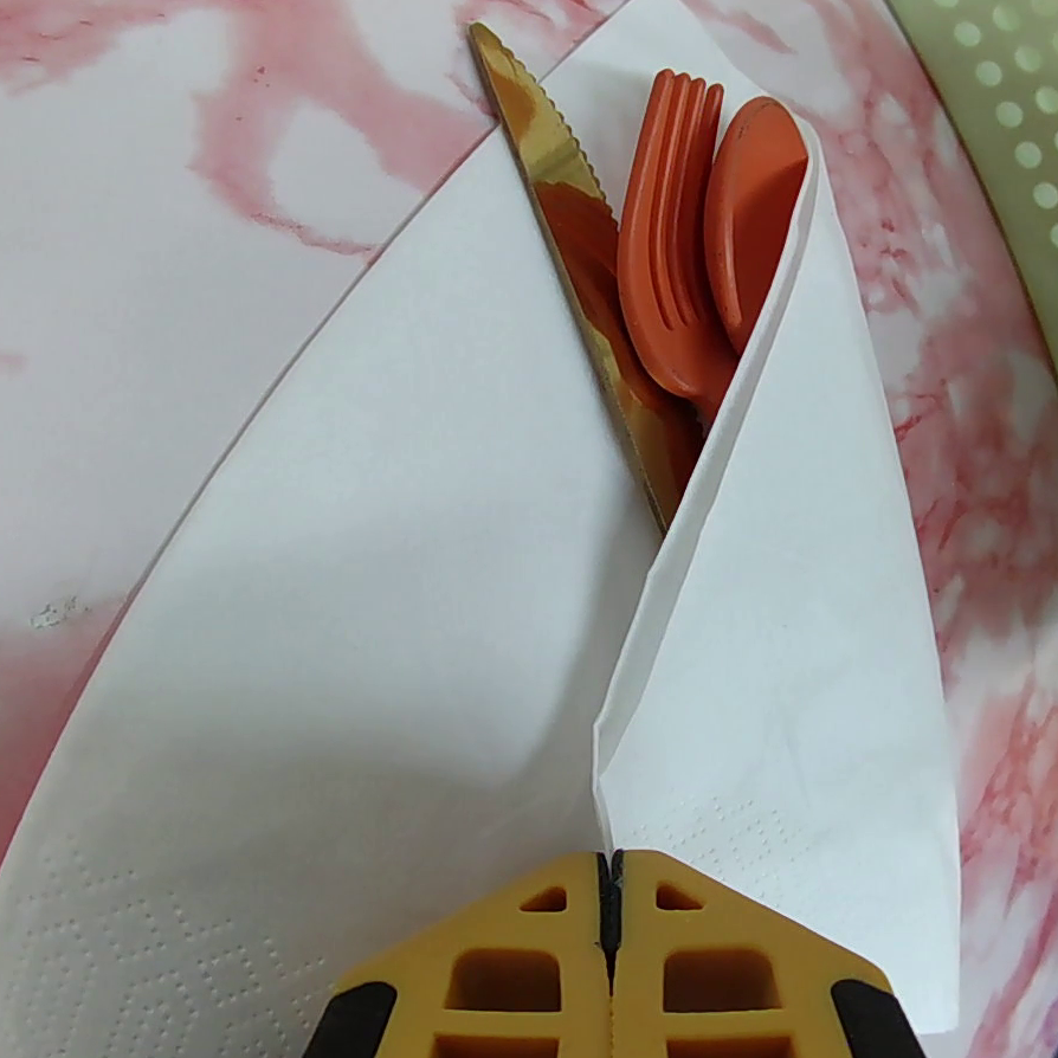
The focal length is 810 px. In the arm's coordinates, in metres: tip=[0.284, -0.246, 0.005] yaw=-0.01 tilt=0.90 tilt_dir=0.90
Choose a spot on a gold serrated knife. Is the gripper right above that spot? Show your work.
Gold serrated knife: at (534, 142)
Going straight down, the gripper lands at: (548, 852)
Gap right in the image ≈ -0.006 m
Gap up in the image ≈ 0.096 m
Image right, in the arm's axes = (cos(yaw), sin(yaw)) = (cos(-0.01), sin(-0.01)) = (1.000, -0.010)
Image up, in the arm's axes = (-sin(yaw), cos(yaw)) = (0.010, 1.000)
Move = gap right * image right + gap up * image up = -0.006 * (1.000, -0.010) + 0.096 * (0.010, 1.000) = (-0.005, 0.096) m
Target = tip + move = (0.284, -0.246) + (-0.005, 0.096) = (0.279, -0.150) m
Length of the move = sqrt((-0.005)^2 + 0.096^2) = 0.096 m
Lined up (within 0.02 m)? 0.096 >= 0.02, so no
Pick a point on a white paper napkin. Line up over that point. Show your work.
White paper napkin: at (380, 544)
Going straight down, the gripper lands at: (548, 852)
Gap right in the image ≈ -0.023 m
Gap up in the image ≈ 0.038 m
Image right, in the arm's axes = (cos(yaw), sin(yaw)) = (cos(-0.01), sin(-0.01)) = (1.000, -0.010)
Image up, in the arm's axes = (-sin(yaw), cos(yaw)) = (0.010, 1.000)
Move = gap right * image right + gap up * image up = -0.023 * (1.000, -0.010) + 0.038 * (0.010, 1.000) = (-0.023, 0.038) m
Target = tip + move = (0.284, -0.246) + (-0.023, 0.038) = (0.261, -0.208) m
Length of the move = sqrt((-0.023)^2 + 0.038^2) = 0.044 m
Already lined up (within 0.02 m)? 0.044 >= 0.02, so no
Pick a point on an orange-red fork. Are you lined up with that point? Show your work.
Orange-red fork: at (662, 237)
Going straight down, the gripper lands at: (548, 852)
Gap right in the image ≈ 0.013 m
Gap up in the image ≈ 0.084 m
Image right, in the arm's axes = (cos(yaw), sin(yaw)) = (cos(-0.01), sin(-0.01)) = (1.000, -0.010)
Image up, in the arm's axes = (-sin(yaw), cos(yaw)) = (0.010, 1.000)
Move = gap right * image right + gap up * image up = 0.013 * (1.000, -0.010) + 0.084 * (0.010, 1.000) = (0.014, 0.084) m
Target = tip + move = (0.284, -0.246) + (0.014, 0.084) = (0.298, -0.162) m
Length of the move = sqrt(0.014^2 + 0.084^2) = 0.085 m
Lined up (within 0.02 m)? 0.085 >= 0.02, so no
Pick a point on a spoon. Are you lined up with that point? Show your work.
Spoon: at (756, 195)
Going straight down, the gripper lands at: (548, 852)
Gap right in the image ≈ 0.025 m
Gap up in the image ≈ 0.092 m
Image right, in the arm's axes = (cos(yaw), sin(yaw)) = (cos(-0.01), sin(-0.01)) = (1.000, -0.010)
Image up, in the arm's axes = (-sin(yaw), cos(yaw)) = (0.010, 1.000)
Move = gap right * image right + gap up * image up = 0.025 * (1.000, -0.010) + 0.092 * (0.010, 1.000) = (0.026, 0.092) m
Target = tip + move = (0.284, -0.246) + (0.026, 0.092) = (0.310, -0.154) m
Length of the move = sqrt(0.026^2 + 0.092^2) = 0.096 m
Lined up (within 0.02 m)? 0.096 >= 0.02, so no
